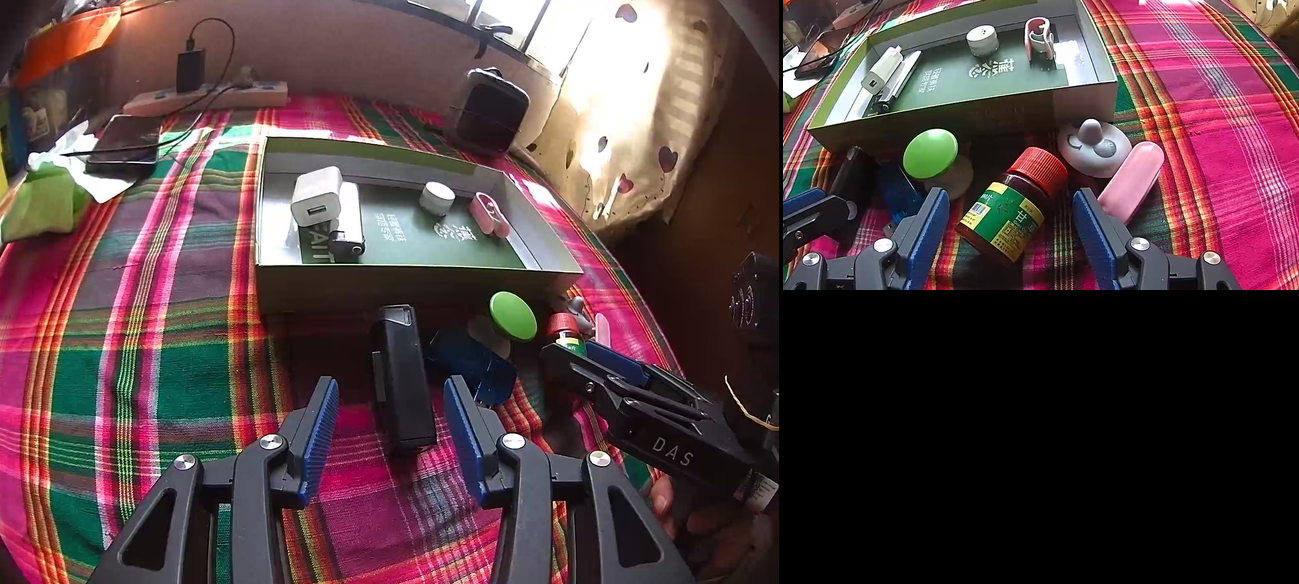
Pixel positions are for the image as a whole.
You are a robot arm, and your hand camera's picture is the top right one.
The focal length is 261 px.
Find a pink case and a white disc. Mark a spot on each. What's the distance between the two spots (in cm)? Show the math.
Pink case: at (1133, 180), depth ≈ 11.0 cm
White disc: at (983, 41), depth ≈ 22.1 cm
Difference in the image plane ≈ 12.9 cm
Depth difference = 22.1 − 11.0 = 11.1 cm
Total distance = √(difference in the image plane² + depth difference²) = √(12.9² + 11.1²) = 17.0 cm
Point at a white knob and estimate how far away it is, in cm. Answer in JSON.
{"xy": [1093, 140], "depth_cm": 12.7}
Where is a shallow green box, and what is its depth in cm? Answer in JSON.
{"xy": [1091, 102], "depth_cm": 14.5}
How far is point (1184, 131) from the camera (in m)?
0.141
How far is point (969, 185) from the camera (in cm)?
15.4
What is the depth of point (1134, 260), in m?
0.068
